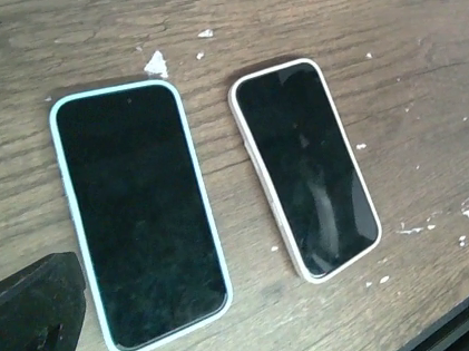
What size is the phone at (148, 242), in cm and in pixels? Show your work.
Physical size: about 15.0 cm
Edges: (106, 88), (174, 338)
Size in the image = sqrt((174 - 106)^2 + (338 - 88)^2) = 259 px
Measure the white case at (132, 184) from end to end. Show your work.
Physical size: about 15.1 cm
Edges: (106, 88), (175, 338)
Size in the image = sqrt((175 - 106)^2 + (338 - 88)^2) = 259 px
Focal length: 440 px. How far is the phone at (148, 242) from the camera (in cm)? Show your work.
Distance from the camera = focal length * physical size / size in the image = 440 * 15.0 / 259 = 25.5 cm
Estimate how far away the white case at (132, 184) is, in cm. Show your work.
Distance from the camera = focal length * physical size / size in the image = 440 * 15.1 / 259 = 25.7 cm
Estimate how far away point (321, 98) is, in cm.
32.6
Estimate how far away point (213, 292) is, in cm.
26.6
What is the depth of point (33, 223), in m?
0.24
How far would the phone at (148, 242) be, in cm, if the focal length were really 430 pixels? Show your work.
Distance from the camera = focal length * physical size / size in the image = 430 * 15.0 / 259 = 24.9 cm
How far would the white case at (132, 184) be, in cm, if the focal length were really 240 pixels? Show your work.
Distance from the camera = focal length * physical size / size in the image = 240 * 15.1 / 259 = 14.0 cm
